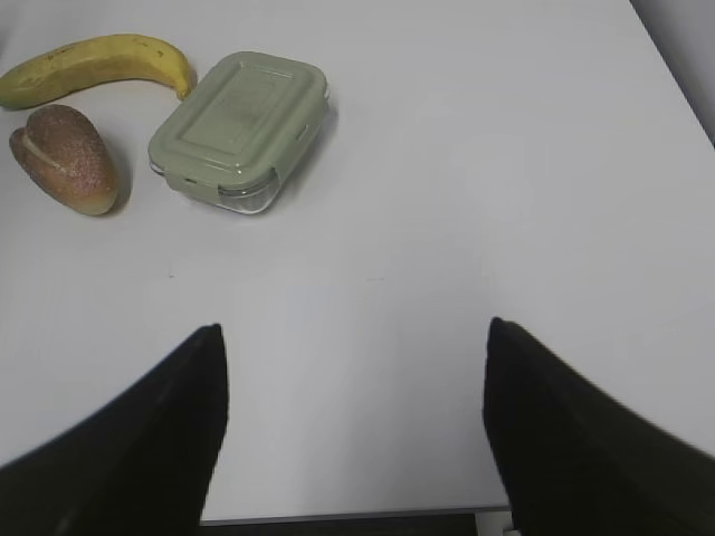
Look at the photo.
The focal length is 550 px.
Quick one: is the bread leftward of the tool tip? Answer yes or no.
yes
Looking down the gripper's axis, how far ahead of the tips is the lunch box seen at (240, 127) (m)?
0.307 m
Is the lunch box located at the right of the gripper, in this picture? Answer yes or no.
no
Given the gripper's current pointing direction, how far ahead of the fingertips is the bread (m)?
0.303 m
